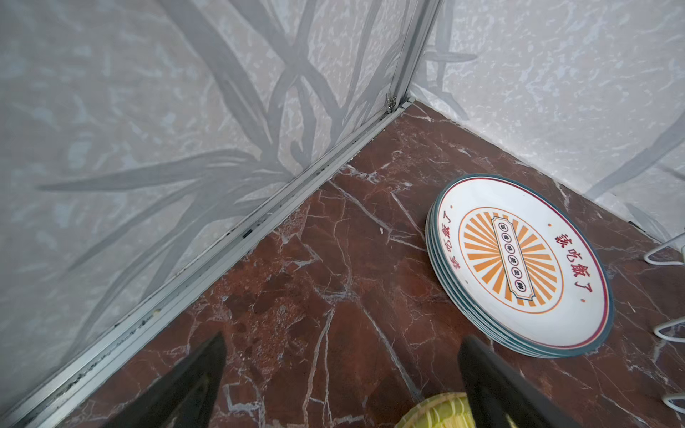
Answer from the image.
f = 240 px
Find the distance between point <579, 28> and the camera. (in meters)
Depth: 0.329 m.

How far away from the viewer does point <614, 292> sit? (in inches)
Close to 12.1 in.

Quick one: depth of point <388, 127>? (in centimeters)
It's about 41.5 cm away.

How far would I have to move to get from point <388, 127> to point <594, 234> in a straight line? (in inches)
13.6 in

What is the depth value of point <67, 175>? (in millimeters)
Looks like 163 mm.

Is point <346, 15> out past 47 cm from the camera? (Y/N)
N

